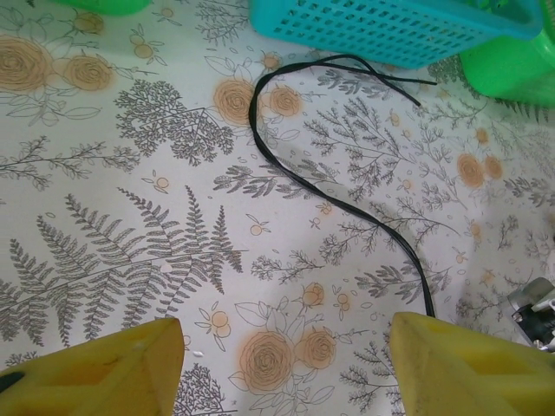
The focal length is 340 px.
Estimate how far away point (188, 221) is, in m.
0.232
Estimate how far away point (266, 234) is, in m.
0.252
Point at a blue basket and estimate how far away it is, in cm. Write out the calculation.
Position in the image: (405, 34)
Endpoints: (260, 33), (538, 33)
Size in pixels = 538 - 260 = 278 px
Actual size ~ 22.7 cm
Depth = focal length * actual size / size in pixels = 340 * 22.7 / 278 = 27.8 cm
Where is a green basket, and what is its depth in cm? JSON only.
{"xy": [507, 68], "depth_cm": 34.3}
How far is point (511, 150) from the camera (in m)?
0.404
